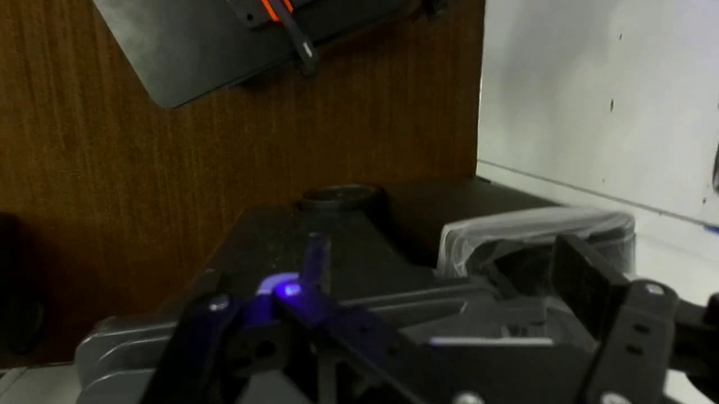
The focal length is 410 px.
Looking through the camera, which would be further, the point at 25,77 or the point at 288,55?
the point at 25,77

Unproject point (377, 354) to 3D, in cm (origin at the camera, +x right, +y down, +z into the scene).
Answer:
(0.3, 3.0, 8.3)

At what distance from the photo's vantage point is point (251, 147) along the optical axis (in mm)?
1499

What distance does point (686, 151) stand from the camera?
2.391 feet

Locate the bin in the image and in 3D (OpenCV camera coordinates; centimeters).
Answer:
(509,251), at (27.1, 8.7, 76.1)

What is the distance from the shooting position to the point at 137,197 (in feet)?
4.96

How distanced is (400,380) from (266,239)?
3.185 feet

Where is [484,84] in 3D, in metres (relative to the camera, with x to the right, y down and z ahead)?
(0.450, -0.443, 1.524)

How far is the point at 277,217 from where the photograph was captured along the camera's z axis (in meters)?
1.27

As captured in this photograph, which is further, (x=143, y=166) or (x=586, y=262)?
(x=143, y=166)

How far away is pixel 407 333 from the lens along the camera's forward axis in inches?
21.06

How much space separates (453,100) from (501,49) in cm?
24.6

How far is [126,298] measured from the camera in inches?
62.29

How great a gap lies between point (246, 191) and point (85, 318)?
79.5cm

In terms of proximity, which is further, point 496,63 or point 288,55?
point 496,63

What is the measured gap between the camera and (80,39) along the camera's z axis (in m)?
1.41

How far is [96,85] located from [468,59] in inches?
52.37

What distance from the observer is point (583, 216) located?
2.549 ft
